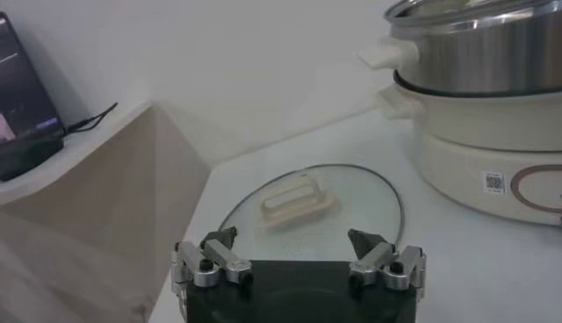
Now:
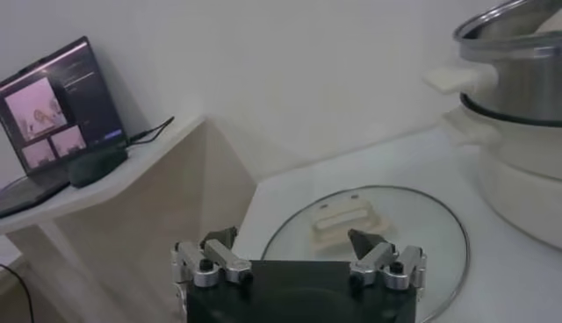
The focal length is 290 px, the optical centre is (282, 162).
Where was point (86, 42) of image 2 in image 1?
[5, 19]
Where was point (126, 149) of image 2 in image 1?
[63, 138]
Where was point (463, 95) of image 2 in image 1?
[395, 72]
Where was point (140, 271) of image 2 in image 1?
[91, 268]
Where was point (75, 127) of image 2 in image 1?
[1, 117]
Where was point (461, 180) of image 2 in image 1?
[399, 154]
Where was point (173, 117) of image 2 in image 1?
[116, 103]
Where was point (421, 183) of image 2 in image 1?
[364, 159]
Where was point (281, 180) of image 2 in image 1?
[234, 164]
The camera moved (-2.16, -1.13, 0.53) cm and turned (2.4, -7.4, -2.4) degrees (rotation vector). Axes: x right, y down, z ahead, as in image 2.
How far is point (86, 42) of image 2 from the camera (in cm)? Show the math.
Same point in image 1: (5, 19)
Lens distortion: small
Corrected for the turn = (5, 19) rotated by (-2.4, 7.4, 2.4) degrees = (78, 38)
Parallax in x = 78 − 86 = -8 px, too small to triangulate
Estimated depth ≈ 65.6 cm
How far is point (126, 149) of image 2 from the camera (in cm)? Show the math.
Same point in image 1: (63, 138)
Lens distortion: small
Corrected for the turn = (63, 138) rotated by (-2.4, 7.4, 2.4) degrees = (118, 144)
Parallax in x = 118 − 126 = -8 px, too small to triangulate
Estimated depth ≈ 61.8 cm
